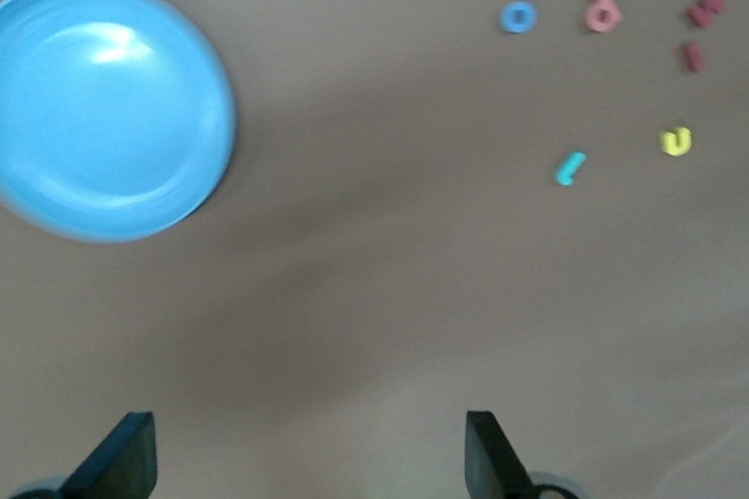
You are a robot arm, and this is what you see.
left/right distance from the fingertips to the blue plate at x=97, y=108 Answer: left by 188 mm
